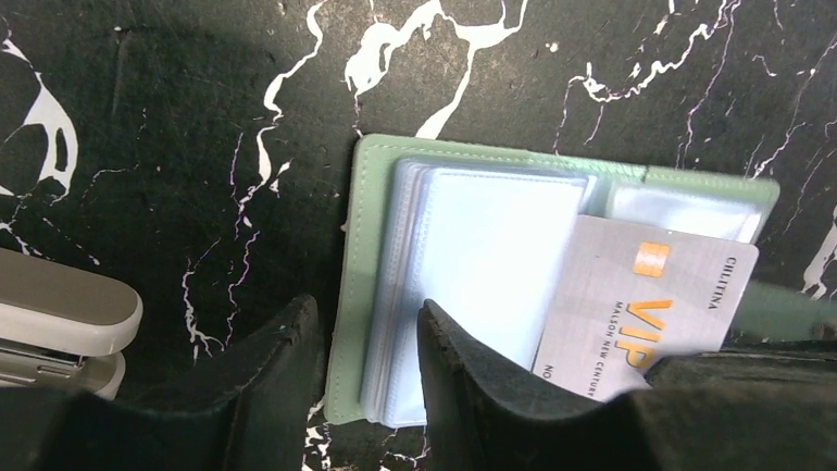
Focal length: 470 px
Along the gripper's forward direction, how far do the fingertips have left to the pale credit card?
0.3 in.
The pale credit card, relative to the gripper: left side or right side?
Right.
